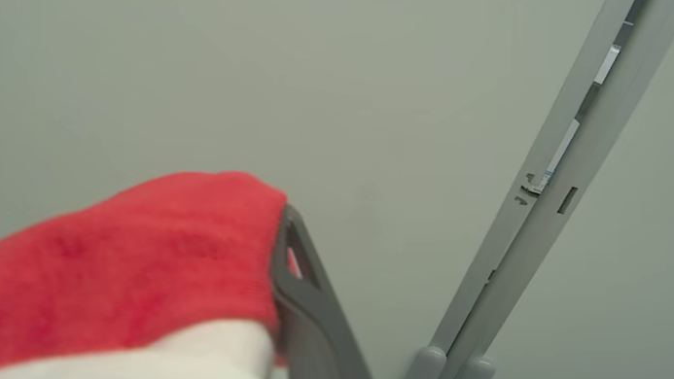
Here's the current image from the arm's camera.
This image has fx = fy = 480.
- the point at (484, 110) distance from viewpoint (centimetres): 56.3
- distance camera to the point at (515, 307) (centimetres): 67.4
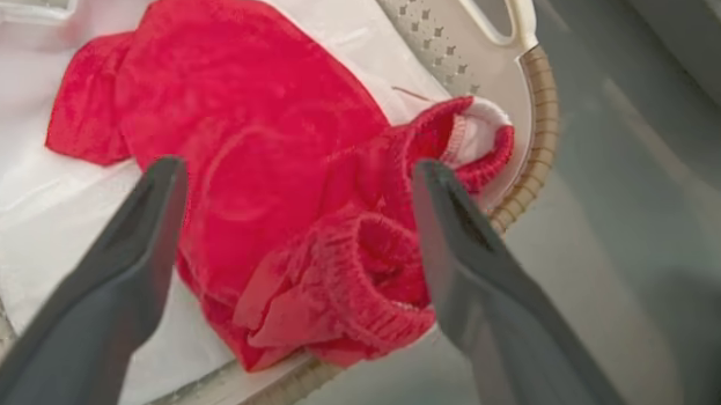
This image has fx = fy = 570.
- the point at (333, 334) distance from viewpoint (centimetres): 20.7
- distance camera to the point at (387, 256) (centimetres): 21.8
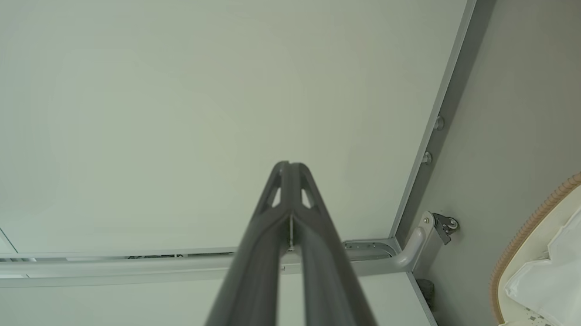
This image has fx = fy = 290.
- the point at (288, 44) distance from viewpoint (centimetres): 58.3
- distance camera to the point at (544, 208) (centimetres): 36.7
